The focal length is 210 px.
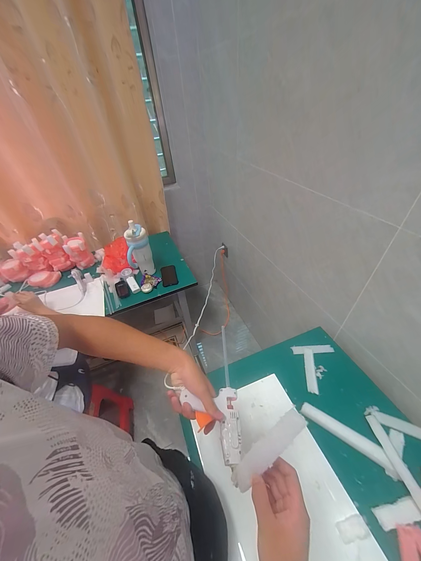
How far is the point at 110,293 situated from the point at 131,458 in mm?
856

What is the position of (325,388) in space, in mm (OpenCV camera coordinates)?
(360, 339, 656)

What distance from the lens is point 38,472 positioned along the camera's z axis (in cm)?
19.1

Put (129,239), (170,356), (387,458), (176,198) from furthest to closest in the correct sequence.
(176,198)
(129,239)
(387,458)
(170,356)

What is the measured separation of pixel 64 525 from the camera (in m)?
0.183

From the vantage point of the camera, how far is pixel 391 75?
43.4cm

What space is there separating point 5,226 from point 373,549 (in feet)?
5.983

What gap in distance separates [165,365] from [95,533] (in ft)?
0.764

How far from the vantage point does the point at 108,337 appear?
411 mm

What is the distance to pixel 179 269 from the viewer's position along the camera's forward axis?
1179 mm

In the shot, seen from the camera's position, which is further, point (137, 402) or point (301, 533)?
point (137, 402)

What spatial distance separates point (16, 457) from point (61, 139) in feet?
4.478

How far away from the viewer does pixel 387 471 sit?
20.09 inches

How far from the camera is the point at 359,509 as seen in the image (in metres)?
0.474

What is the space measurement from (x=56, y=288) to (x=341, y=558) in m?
1.385

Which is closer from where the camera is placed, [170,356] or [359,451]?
[170,356]

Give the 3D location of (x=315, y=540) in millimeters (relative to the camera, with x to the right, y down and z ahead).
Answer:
(223, 552, 445)

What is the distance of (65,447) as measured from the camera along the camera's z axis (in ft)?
0.761

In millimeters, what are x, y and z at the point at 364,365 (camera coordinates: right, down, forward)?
(522, 290, 712)

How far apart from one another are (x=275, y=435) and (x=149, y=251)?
93.3 cm

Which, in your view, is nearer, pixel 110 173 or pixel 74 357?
pixel 74 357

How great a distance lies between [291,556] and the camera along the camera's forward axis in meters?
0.244

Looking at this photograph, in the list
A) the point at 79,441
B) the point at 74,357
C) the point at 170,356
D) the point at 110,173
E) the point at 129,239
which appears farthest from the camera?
the point at 110,173
